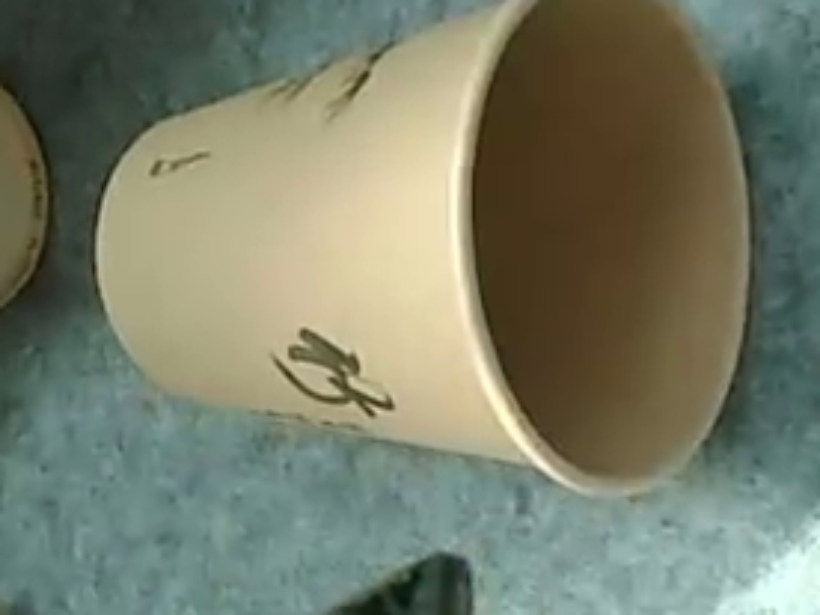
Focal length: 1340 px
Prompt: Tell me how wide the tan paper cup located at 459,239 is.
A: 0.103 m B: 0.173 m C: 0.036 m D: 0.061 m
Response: D

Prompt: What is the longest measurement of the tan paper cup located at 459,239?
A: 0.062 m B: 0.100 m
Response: B

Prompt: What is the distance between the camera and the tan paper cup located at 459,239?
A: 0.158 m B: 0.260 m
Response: A

